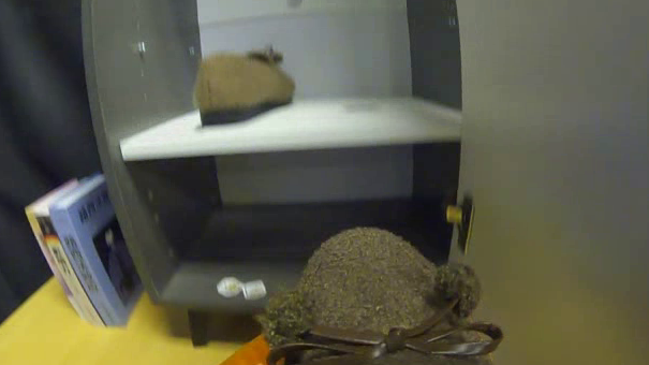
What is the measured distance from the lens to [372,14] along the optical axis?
1.701 feet

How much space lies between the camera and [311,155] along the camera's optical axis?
24.11 inches

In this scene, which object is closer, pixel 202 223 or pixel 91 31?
pixel 91 31

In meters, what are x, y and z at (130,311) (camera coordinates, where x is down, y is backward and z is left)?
(0.249, -0.484, 0.319)

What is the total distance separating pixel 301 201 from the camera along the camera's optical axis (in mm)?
640

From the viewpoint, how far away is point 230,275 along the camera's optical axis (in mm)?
420

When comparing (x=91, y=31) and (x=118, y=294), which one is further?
(x=118, y=294)

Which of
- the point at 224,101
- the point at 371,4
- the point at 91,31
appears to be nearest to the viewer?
the point at 91,31

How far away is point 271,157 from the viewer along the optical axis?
0.615m

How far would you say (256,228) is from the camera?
0.549 m

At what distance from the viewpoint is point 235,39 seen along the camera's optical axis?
53.0 cm

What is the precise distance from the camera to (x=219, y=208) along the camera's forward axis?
0.624 meters

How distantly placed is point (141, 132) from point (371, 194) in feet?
1.349

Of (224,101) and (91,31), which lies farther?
(224,101)

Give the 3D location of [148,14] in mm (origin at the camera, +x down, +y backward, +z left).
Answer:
(-240, -352, 218)

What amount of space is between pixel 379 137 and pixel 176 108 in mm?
288

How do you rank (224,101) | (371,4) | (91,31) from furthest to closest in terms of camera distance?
1. (371,4)
2. (224,101)
3. (91,31)

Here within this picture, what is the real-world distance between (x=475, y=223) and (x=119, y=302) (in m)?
0.524

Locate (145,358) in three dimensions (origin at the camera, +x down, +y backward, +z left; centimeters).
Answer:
(29.4, -40.2, 25.6)

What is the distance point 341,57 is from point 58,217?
20.42 inches

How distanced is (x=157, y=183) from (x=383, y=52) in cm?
41.9

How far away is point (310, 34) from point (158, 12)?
0.252 metres

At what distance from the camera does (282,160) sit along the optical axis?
0.616 m
